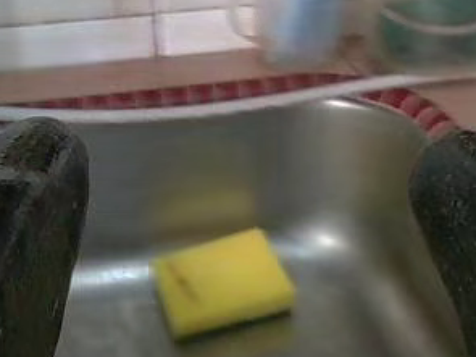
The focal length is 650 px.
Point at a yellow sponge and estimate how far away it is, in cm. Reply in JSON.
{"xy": [220, 283], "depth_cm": 49.0}
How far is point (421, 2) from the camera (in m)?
0.44
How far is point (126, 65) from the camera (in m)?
0.53
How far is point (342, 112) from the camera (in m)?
0.48
